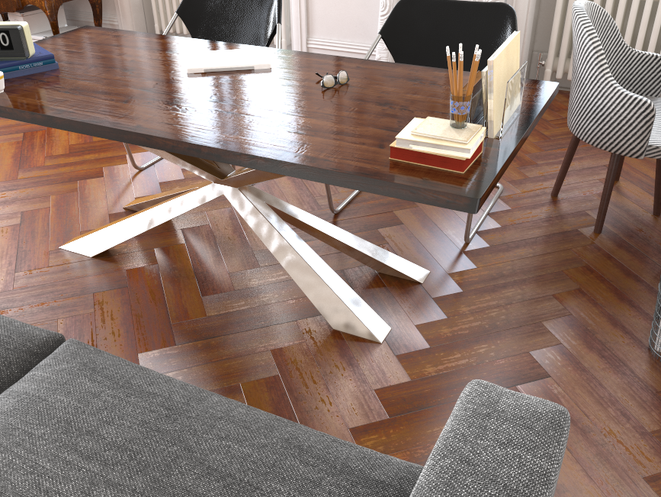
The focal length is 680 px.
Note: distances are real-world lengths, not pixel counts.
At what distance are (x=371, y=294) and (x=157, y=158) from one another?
1727 millimetres

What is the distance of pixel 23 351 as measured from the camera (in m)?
1.79

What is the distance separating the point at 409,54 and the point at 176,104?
4.37 feet

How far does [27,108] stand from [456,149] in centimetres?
146

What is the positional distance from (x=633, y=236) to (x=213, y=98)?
191 centimetres

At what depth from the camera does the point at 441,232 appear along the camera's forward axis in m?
3.04

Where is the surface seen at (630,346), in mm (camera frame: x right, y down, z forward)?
(1043, 339, 2344)

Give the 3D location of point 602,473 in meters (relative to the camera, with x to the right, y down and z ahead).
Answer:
(0.76, 0.63, 1.87)

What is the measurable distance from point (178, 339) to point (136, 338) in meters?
0.16

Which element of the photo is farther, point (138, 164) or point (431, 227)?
point (138, 164)

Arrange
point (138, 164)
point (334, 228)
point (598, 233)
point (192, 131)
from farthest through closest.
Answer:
point (138, 164) > point (598, 233) > point (334, 228) > point (192, 131)

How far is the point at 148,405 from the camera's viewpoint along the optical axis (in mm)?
1587

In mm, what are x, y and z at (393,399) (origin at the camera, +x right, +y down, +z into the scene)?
(199, 481, 2135)

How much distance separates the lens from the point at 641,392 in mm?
2146

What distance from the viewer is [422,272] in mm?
2741

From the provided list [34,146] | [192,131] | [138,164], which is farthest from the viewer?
[34,146]

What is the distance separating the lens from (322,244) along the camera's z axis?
117 inches

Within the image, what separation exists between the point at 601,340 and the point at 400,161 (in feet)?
3.51

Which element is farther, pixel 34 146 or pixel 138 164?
pixel 34 146

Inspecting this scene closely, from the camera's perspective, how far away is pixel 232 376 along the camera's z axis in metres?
2.24

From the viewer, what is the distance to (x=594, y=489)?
5.98ft

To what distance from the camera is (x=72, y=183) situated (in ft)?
11.6

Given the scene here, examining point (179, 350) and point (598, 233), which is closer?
point (179, 350)
